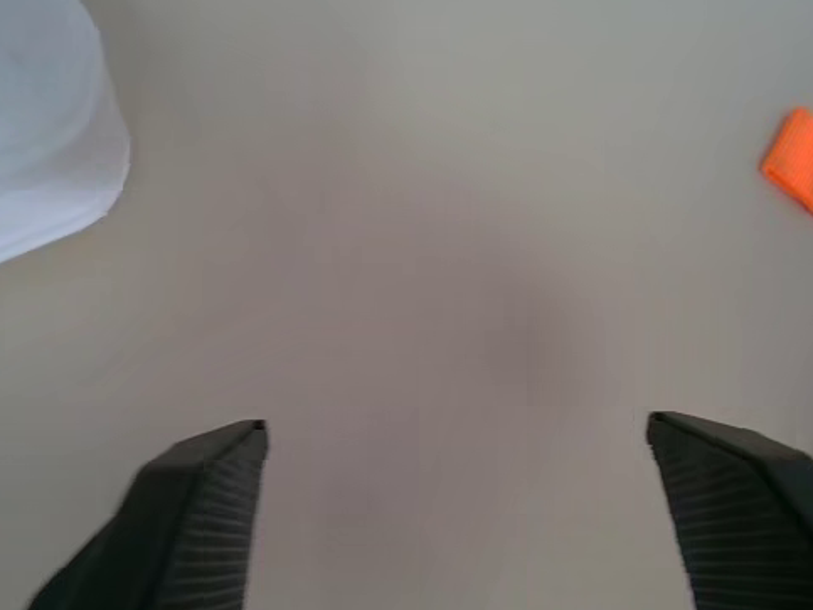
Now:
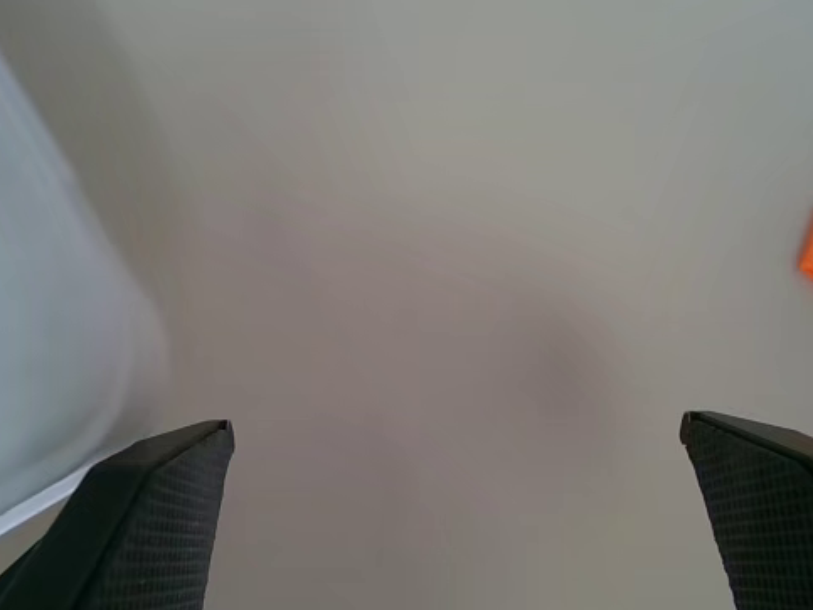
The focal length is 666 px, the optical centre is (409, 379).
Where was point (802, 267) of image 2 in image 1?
[763, 168]
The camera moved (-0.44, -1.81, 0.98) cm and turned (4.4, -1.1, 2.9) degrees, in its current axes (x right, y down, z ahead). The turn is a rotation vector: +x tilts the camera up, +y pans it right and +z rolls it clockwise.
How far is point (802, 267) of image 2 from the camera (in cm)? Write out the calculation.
Same point in image 1: (763, 168)
Lens distortion: small
With the camera's turn undone = (763, 168) rotated by (-4.4, 1.1, -2.9) degrees = (762, 204)
Shift in y = 204 - 267 = -63 px
Pixels from centre = 204 - 379 = -175 px
Depth = (focal length * move down - pixels from centre * move ahead) / shift = (666 * (-1.81) - (-175) * 0.98) / (-63) = (-1205.46 - (-171.5)) / (-63) = -1033.96 / (-63) = 16.4 cm
